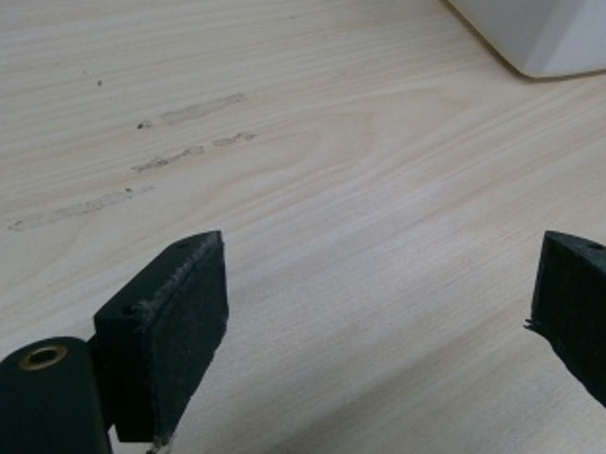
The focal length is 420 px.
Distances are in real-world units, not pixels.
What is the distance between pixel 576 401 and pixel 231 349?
0.114 m

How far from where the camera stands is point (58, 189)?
0.165m

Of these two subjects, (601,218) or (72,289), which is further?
(601,218)

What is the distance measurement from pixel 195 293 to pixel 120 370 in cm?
1.9

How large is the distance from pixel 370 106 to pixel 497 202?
77 mm

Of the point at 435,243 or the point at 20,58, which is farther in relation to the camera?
the point at 20,58

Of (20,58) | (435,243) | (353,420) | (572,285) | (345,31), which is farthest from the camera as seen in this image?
(345,31)

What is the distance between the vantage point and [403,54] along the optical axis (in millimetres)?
230

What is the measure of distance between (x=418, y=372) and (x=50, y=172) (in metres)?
0.155

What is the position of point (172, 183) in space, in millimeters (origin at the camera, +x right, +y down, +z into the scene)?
(-51, -17, 169)

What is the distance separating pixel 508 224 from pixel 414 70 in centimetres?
10.4

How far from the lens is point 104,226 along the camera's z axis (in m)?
0.157

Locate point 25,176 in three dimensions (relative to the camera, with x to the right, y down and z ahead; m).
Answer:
(-0.104, -0.019, 0.167)

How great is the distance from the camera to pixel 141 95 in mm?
197

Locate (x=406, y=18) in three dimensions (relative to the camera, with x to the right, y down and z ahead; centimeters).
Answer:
(6.5, -13.0, 25.3)

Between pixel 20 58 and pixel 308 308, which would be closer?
pixel 308 308

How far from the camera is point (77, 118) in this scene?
186mm

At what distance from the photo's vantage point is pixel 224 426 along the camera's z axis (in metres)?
0.122

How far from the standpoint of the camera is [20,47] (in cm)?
21.0

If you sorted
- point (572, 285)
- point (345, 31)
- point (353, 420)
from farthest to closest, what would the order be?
point (345, 31)
point (353, 420)
point (572, 285)

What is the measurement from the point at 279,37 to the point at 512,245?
163 millimetres

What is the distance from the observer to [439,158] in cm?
18.7

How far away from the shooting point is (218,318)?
0.092 m
